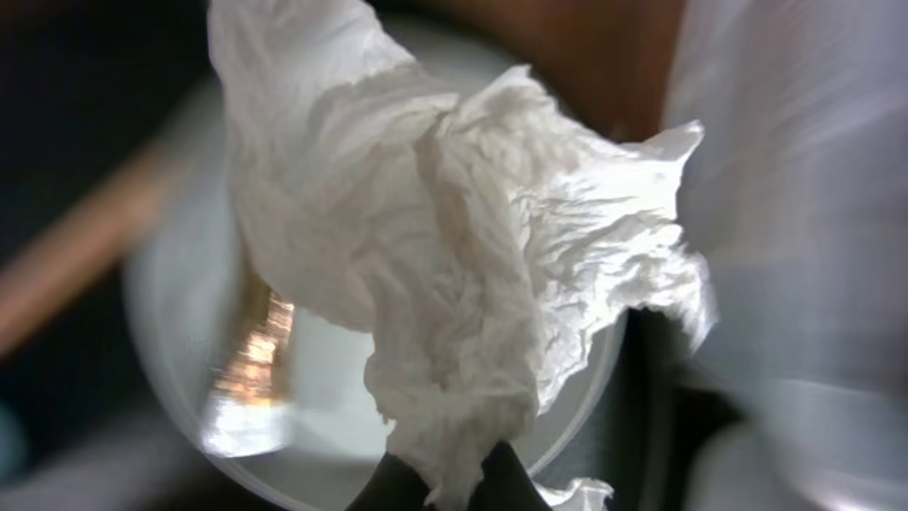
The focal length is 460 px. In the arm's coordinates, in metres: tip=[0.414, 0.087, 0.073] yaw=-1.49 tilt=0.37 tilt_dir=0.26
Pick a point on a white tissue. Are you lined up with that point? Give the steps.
White tissue: pixel (366, 146)
Where the gripper would land: (464, 334)
Gap right in the image ≈ -0.027 m
Gap up in the image ≈ 0.063 m
Image right, in the arm's axes = (cos(yaw), sin(yaw)) = (cos(-1.49), sin(-1.49)) = (0.081, -0.997)
Image up, in the arm's axes = (-sin(yaw), cos(yaw)) = (0.997, 0.081)
Move = gap right · image right + gap up · image up = -0.027 · (0.081, -0.997) + 0.063 · (0.997, 0.081) = (0.061, 0.032) m
New position = tip + move = (0.414, 0.087) + (0.061, 0.032) = (0.475, 0.119) m
Distance to move = √(0.061² + 0.032²) = 0.069 m
Lined up (within 0.02 m)? 0.069 ≥ 0.02, so no
